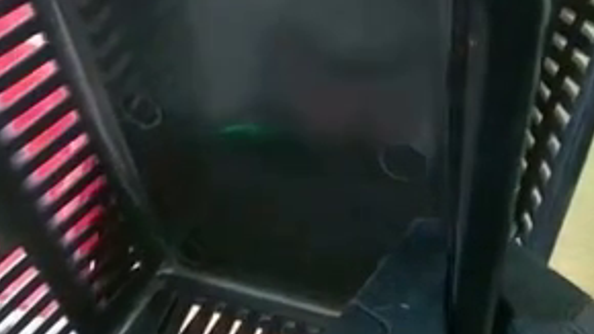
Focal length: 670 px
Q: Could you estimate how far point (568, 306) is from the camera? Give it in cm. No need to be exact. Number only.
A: 7
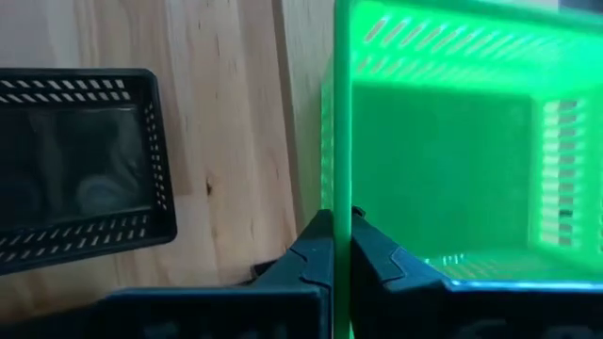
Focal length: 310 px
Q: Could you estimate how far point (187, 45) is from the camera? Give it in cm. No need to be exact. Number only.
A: 25
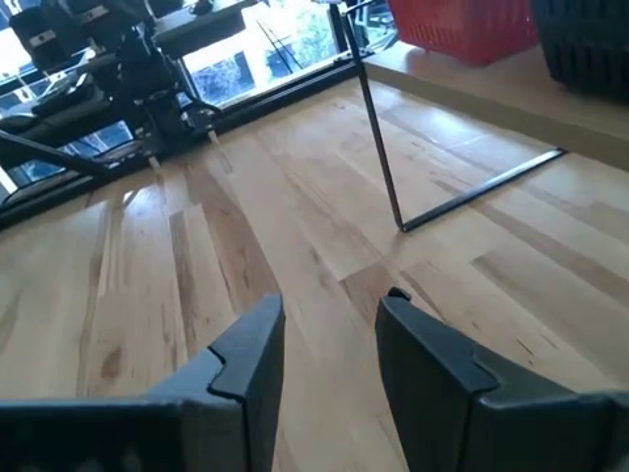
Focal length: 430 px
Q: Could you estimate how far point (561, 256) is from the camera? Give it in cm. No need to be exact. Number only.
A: 31
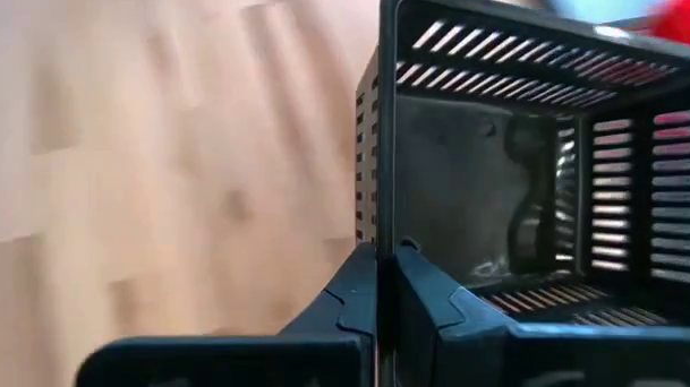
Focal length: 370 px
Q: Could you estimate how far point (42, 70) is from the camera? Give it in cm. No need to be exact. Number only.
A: 33
